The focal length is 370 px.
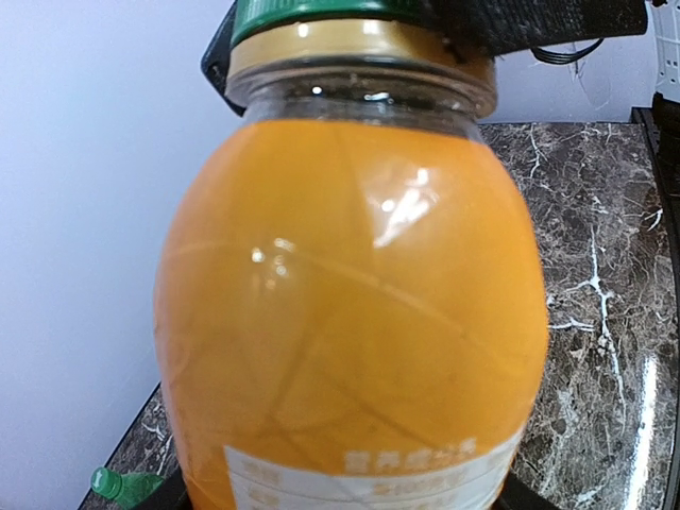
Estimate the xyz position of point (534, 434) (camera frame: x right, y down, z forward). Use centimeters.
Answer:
(20.0, 17.4, 29.0)

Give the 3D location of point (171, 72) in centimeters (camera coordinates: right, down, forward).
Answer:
(-29.0, -33.3, 56.2)

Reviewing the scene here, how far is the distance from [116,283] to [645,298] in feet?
2.466

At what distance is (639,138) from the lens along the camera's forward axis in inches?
19.12

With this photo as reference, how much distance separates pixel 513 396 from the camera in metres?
0.050

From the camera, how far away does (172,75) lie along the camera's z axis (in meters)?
0.566

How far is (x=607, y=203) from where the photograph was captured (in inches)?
17.08

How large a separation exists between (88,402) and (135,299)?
0.653 ft

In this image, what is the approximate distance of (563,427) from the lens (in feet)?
0.919

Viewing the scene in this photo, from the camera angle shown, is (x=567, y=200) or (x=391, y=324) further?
(x=567, y=200)

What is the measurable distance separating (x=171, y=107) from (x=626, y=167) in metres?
0.799

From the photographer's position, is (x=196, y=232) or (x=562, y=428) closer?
(x=196, y=232)

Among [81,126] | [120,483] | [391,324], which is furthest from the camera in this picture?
[81,126]

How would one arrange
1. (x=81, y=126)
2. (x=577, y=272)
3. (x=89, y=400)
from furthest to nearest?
(x=89, y=400) > (x=81, y=126) > (x=577, y=272)

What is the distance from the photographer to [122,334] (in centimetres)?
53.6

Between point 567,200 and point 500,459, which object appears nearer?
point 500,459

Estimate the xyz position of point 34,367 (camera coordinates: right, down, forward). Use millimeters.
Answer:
(-453, 169, 410)

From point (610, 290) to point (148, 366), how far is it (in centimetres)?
71.6

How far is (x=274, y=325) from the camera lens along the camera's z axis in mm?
47

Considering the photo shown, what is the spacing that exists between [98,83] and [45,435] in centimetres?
57.6

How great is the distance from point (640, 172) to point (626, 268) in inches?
8.61

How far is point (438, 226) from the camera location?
0.049m

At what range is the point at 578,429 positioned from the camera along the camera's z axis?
270mm
